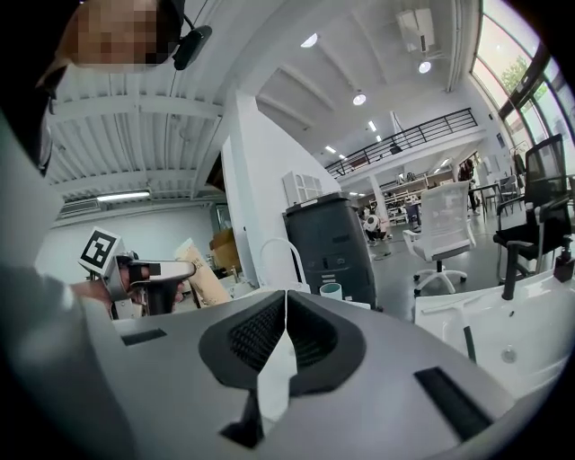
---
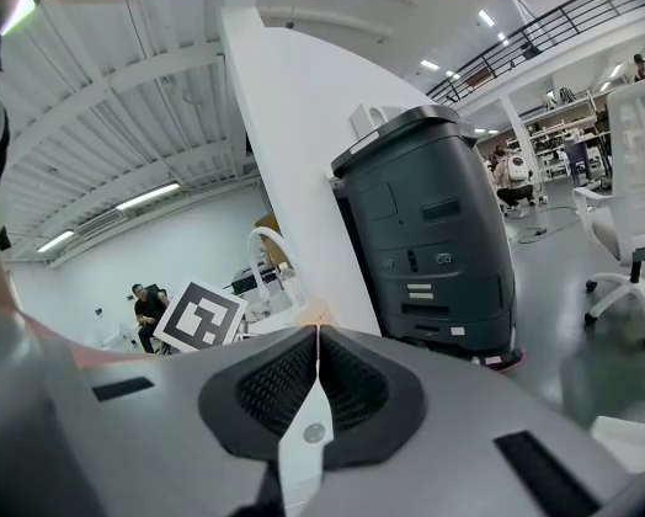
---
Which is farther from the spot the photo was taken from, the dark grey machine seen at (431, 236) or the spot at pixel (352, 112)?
the spot at pixel (352, 112)
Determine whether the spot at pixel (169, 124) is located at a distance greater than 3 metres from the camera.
no
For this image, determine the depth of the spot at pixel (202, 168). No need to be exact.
2.8 metres
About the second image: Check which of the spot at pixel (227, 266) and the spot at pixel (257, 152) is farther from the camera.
the spot at pixel (227, 266)
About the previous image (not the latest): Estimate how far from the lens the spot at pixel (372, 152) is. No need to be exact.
4.7 metres
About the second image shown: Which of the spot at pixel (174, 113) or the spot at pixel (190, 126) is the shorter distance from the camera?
the spot at pixel (174, 113)
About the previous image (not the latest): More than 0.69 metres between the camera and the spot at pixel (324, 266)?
yes
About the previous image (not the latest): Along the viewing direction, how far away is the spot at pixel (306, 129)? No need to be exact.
5.7 metres
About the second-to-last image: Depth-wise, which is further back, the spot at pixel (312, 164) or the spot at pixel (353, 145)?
the spot at pixel (353, 145)
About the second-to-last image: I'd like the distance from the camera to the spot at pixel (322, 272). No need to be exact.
1.0 metres
